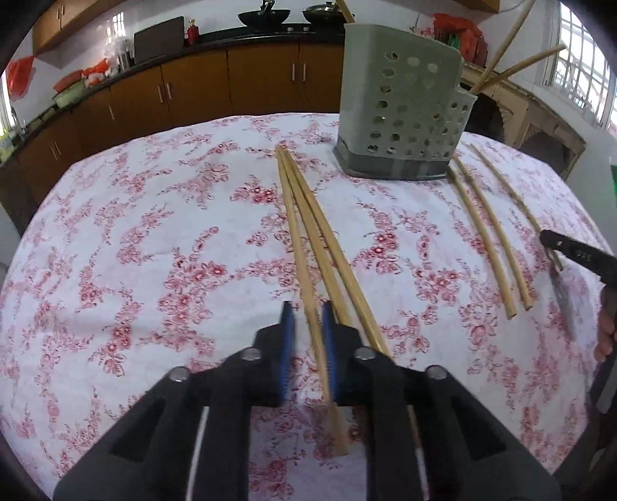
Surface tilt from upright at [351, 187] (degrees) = 90
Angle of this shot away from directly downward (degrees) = 38
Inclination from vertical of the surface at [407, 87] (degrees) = 1
